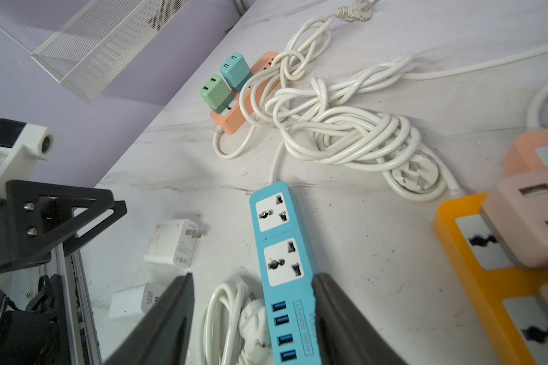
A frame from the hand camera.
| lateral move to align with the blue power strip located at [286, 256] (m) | right by 0.03 |
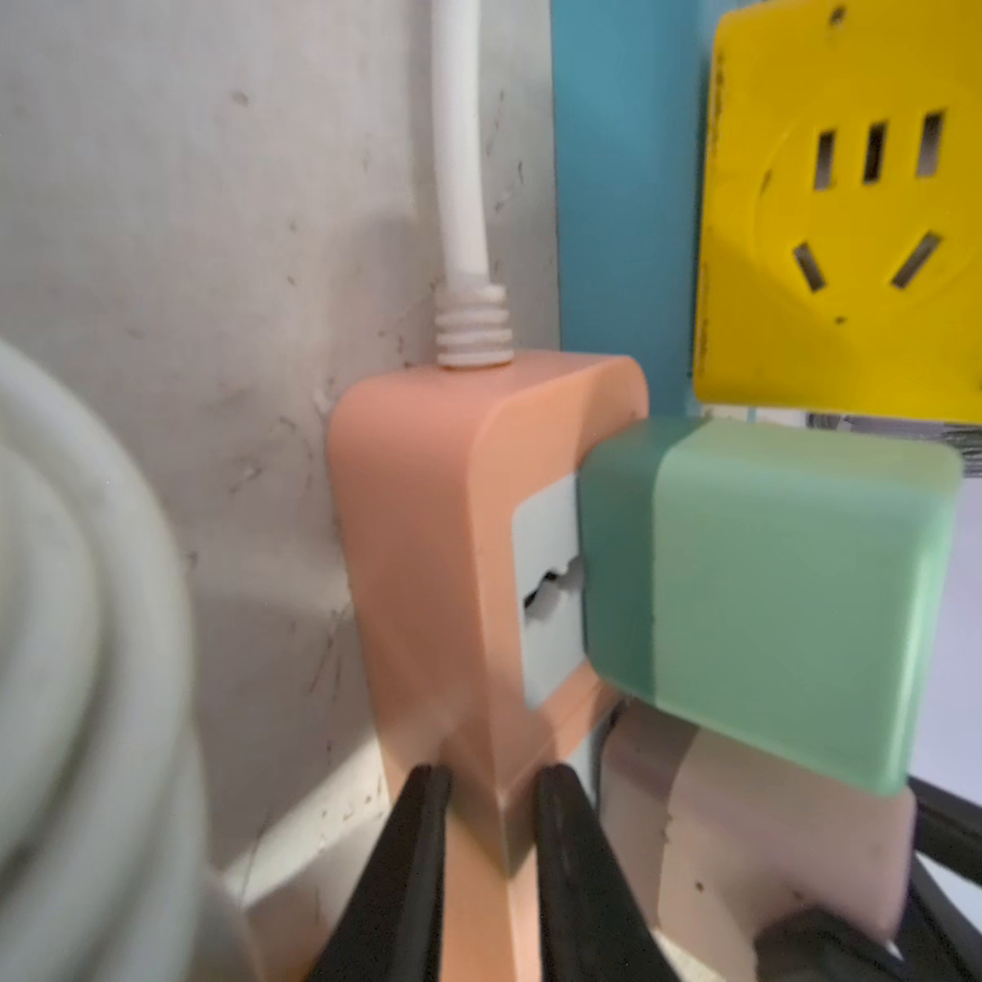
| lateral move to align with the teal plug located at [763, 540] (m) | right by 0.03 |
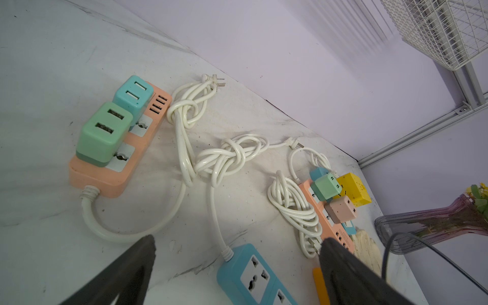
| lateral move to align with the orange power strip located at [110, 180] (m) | left by 0.13 |
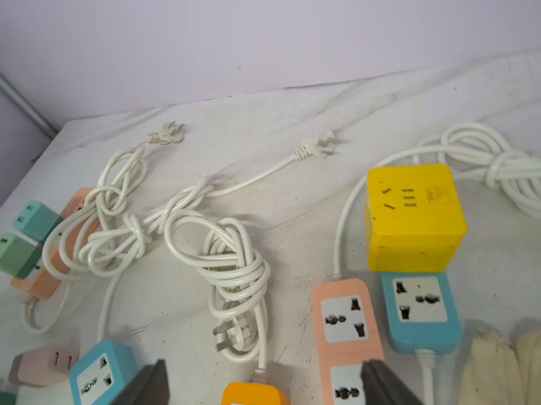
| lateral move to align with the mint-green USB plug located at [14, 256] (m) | left by 0.32 |
